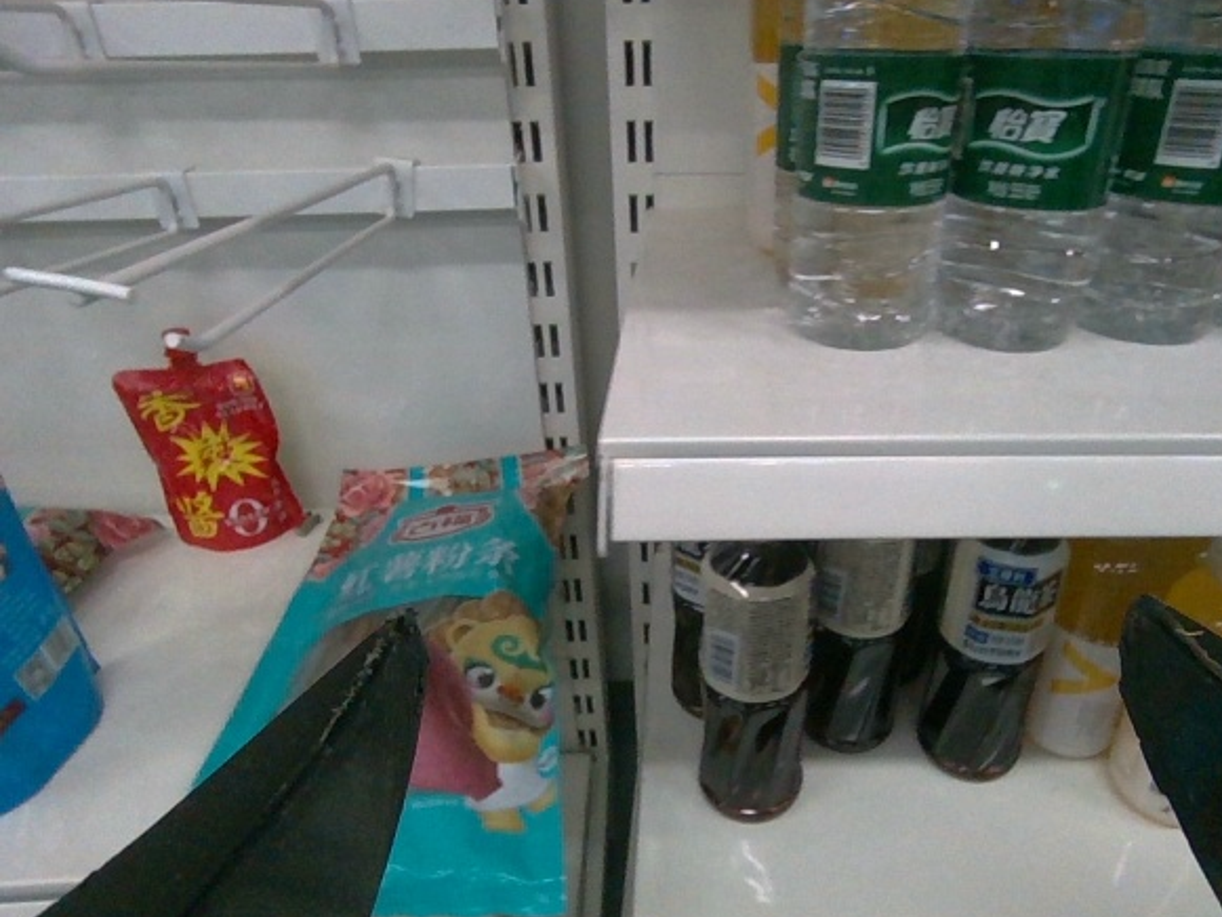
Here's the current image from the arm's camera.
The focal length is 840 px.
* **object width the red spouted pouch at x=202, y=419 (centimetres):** 9
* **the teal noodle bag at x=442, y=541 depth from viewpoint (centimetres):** 59
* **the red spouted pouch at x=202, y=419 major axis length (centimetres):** 17
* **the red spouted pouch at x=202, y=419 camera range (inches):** 24
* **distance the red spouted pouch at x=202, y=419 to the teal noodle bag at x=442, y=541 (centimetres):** 21
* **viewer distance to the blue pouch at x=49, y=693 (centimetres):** 47
